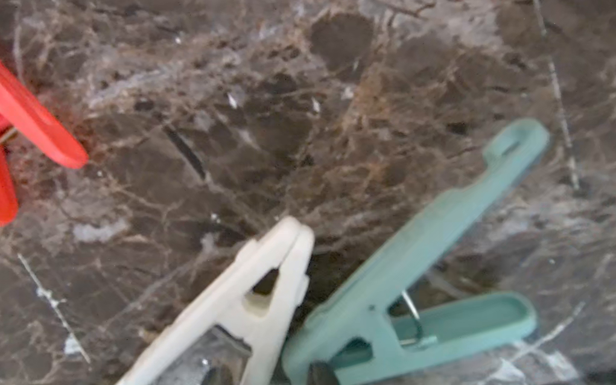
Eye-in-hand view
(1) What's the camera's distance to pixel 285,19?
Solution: Roughly 10.2 centimetres.
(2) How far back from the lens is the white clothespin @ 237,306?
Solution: Roughly 10.4 centimetres.
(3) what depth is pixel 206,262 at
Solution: Roughly 11.1 centimetres.
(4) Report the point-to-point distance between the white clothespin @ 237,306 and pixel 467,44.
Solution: Roughly 8.4 centimetres.
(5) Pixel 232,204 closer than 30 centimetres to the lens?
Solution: Yes.
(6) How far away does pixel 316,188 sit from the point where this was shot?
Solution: Roughly 10.9 centimetres.
